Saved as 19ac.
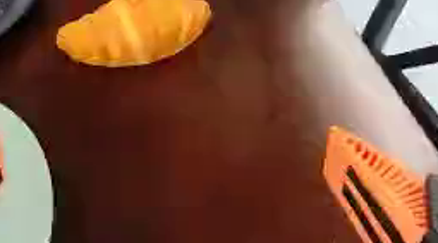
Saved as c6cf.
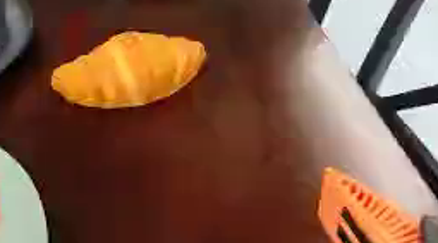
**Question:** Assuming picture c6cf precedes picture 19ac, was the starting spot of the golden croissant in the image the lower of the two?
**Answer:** yes

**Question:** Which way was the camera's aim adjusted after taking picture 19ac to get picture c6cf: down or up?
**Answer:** up

